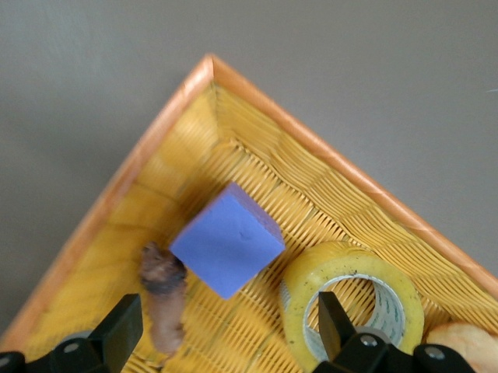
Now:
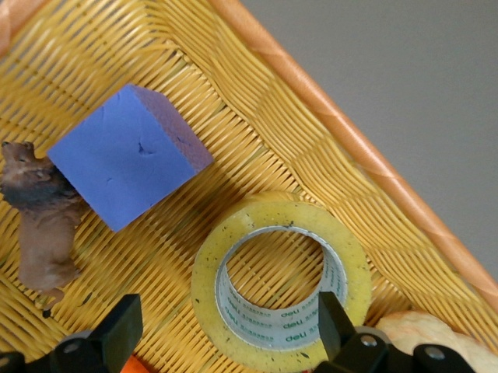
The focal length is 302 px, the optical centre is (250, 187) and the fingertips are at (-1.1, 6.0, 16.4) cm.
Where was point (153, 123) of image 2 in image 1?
[249, 217]
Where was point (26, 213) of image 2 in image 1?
[160, 296]
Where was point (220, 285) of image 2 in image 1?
[305, 326]
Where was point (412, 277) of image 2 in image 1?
[449, 296]
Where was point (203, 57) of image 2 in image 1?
[262, 150]
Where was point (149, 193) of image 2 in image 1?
[249, 267]
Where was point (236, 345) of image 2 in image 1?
out of view
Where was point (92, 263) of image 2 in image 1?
[188, 322]
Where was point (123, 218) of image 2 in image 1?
[231, 289]
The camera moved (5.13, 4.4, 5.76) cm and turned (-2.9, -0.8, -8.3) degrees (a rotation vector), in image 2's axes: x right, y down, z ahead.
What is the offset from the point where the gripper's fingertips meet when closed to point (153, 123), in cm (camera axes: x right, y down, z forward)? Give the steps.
Same point in image 1: (249, 217)
Lens distortion: small
Without the rotation = (249, 217) rotated by (2.9, 0.8, 8.3) degrees = (250, 202)
Shift in x = 250 - 153 = 97 px
Pixels from centre = 250 - 250 = 0 px
Depth = (focal length · move right - pixels from centre · move ahead) / shift = (302 · 5.13 - 0 · 5.76) / 97 = (1549.26 - 0) / 97 = 1549.26 / 97 = 16.0 cm
Right of the camera = (x - centre x) · depth / focal length = (153 - 250) · 16.0 / 302 = -5.1 cm
Down from the camera = (y - centre y) · depth / focal length = (123 - 187) · 16.0 / 302 = -3.4 cm
Offset = (right, down, depth) - fingertips = (-5.1, -3.4, 16.0) - (-1.1, 6.0, 16.4) = (-4.0, -9.4, -0.4) cm
Between the fingers? no
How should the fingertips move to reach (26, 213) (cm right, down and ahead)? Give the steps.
Same point in image 1: (160, 296)
Lens distortion: small
Without the rotation = (160, 296) rotated by (2.9, 0.8, 8.3) degrees = (153, 265)
Shift in x = 153 - 26 = 127 px
Pixels from centre = 153 - 250 = -97 px
Depth = (focal length · move right - pixels from centre · move ahead) / shift = (302 · 5.13 - (-97) · 5.76) / 127 = (1549.26 - (-558.72)) / 127 = 2107.98 / 127 = 16.6 cm
Right of the camera ≈ -12.5 cm
Down from the camera ≈ 1.4 cm
Offset = (right, down, depth) - fingertips = (-12.5, 1.4, 16.6) - (-1.1, 6.0, 16.4) = (-11.4, -4.6, 0.2) cm
Between the fingers? no
